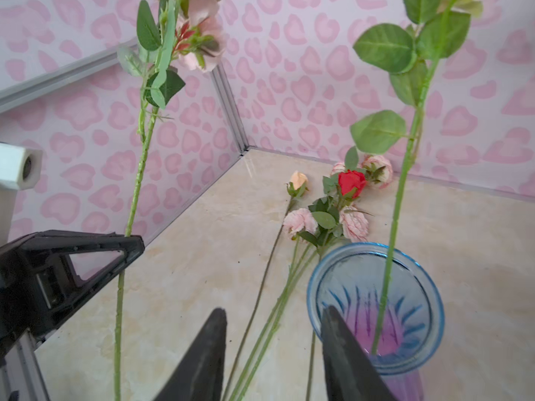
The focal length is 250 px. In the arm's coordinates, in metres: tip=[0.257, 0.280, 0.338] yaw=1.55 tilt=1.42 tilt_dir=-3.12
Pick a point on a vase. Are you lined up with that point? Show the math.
Vase: pixel (347, 276)
Going straight down, the gripper lands: below the image
Error right in the image: about 0.040 m
Error up in the image: about 0.093 m
Image right, in the arm's axes = (cos(yaw), sin(yaw)) = (cos(1.55), sin(1.55)) = (0.021, 1.000)
Image up, in the arm's axes = (-sin(yaw), cos(yaw)) = (-1.000, 0.021)
Move = error right * image right + error up * image up = 0.040 * (0.021, 1.000) + 0.093 * (-1.000, 0.021) = (-0.092, 0.042) m
Target = tip + move = (0.257, 0.280) + (-0.092, 0.042) = (0.165, 0.322) m
Distance to move = sqrt((-0.092)^2 + 0.042^2) = 0.101 m
Lined up (within 0.02 m)? 0.101 >= 0.02, so no
